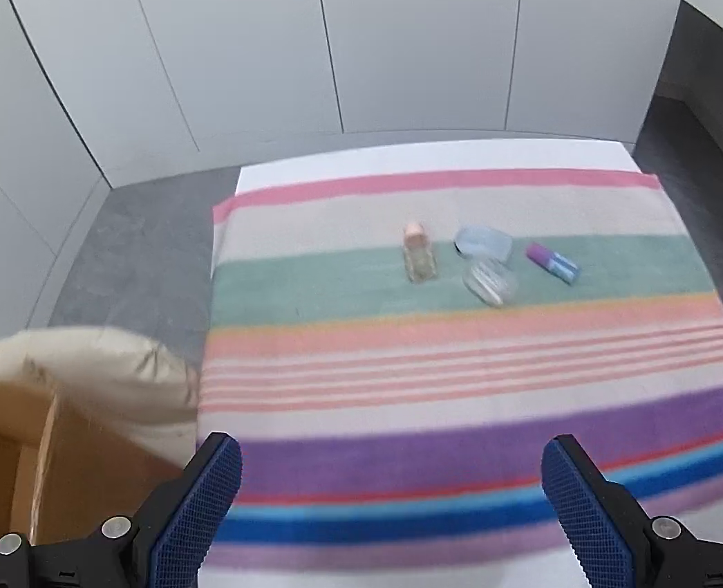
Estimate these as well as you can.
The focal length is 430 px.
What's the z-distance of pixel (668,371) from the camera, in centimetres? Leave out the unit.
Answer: 32.5
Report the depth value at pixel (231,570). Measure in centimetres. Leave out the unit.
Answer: 27.9
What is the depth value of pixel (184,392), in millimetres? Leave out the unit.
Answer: 373
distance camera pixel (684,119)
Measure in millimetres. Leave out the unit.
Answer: 1291
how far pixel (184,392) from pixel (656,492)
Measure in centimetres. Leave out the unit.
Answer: 43.9
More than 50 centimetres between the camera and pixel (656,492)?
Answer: No
